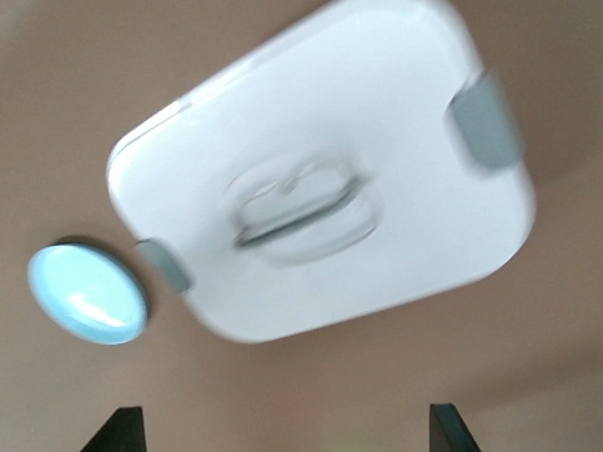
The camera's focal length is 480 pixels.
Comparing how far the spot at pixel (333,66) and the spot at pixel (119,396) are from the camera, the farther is the spot at pixel (119,396).
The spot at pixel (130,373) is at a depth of 84.8 centimeters.
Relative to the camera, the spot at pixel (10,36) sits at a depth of 57.2 centimeters.
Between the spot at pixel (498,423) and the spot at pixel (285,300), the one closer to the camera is the spot at pixel (285,300).
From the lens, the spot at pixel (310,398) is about 75.5 centimeters away.
